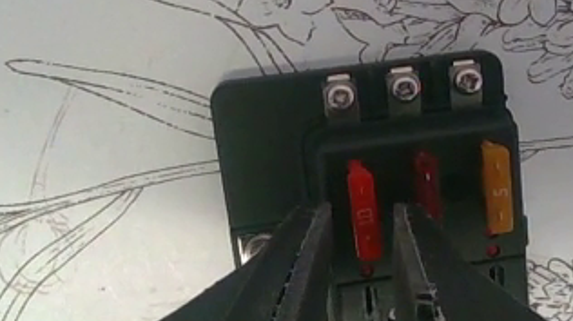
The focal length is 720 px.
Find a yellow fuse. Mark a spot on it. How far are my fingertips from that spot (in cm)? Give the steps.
Where the fingertips would meet: pixel (344, 221), depth ≈ 14.9 cm
Yellow fuse: pixel (497, 158), depth ≈ 15.9 cm
Ahead = object depth − fingertip depth = 15.9 − 14.9 = 1.0 cm
Right of the fingertips ≈ 3.4 cm
Down from the fingertips ≈ -1.3 cm
Total distance = √(ahead² + right² + down²) = √(1.0² + 3.4² + (-1.3)²) = 3.8 cm
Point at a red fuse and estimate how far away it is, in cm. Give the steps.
Location: (359, 184)
Edges: (358, 161), (371, 262)
Apparent span = √((371 − 358)² + (262 − 161)²) = 102 px
True span ≈ 2.2 cm
Depth = focal length × true span ÷ apparent span = 720 × 2.2 ÷ 102 = 15.5 cm
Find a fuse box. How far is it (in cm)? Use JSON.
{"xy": [369, 138], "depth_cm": 15.9}
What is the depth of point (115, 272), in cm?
17.4
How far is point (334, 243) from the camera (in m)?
0.158
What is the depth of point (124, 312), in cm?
17.7
